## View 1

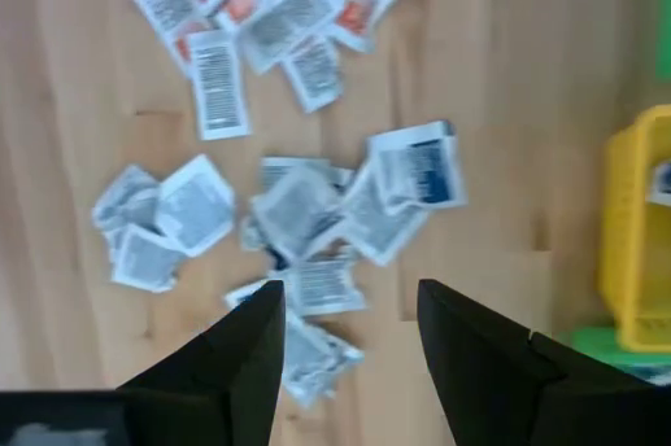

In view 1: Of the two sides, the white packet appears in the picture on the left.
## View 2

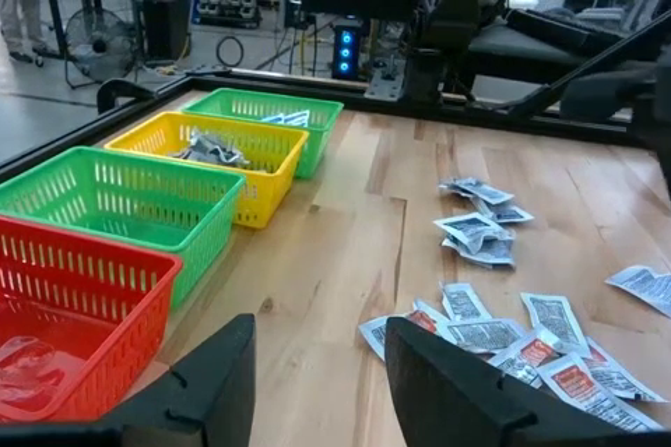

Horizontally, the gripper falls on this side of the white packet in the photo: left
